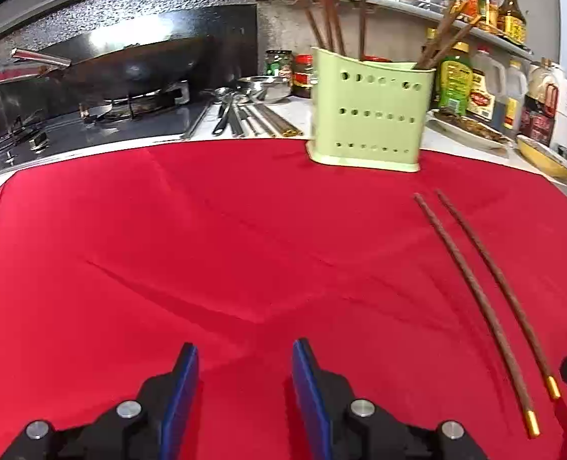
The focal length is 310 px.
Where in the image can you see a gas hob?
(53,134)

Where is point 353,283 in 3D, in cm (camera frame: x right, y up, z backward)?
(4.7, -3.4, -19.9)

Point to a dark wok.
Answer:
(139, 66)

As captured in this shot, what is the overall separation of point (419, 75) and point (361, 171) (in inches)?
5.44

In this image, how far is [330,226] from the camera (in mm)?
252

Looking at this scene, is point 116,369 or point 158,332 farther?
point 158,332

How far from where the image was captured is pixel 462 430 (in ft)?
0.201

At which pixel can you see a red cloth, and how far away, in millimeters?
(193, 250), 219 millimeters

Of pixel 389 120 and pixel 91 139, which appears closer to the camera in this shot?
pixel 389 120

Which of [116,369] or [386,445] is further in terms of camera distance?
[116,369]

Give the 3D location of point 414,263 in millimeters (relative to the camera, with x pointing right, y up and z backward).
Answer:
(100, -22, -220)

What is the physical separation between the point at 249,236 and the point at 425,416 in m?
0.173

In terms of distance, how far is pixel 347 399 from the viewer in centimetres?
7.9

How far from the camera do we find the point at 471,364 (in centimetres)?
14.7

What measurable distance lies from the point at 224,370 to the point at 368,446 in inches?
3.92

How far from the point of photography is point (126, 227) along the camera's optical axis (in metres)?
0.241

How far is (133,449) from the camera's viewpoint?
53 millimetres

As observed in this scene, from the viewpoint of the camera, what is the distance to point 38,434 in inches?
1.81

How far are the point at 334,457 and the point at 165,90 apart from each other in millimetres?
672

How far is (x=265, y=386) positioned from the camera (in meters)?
0.136
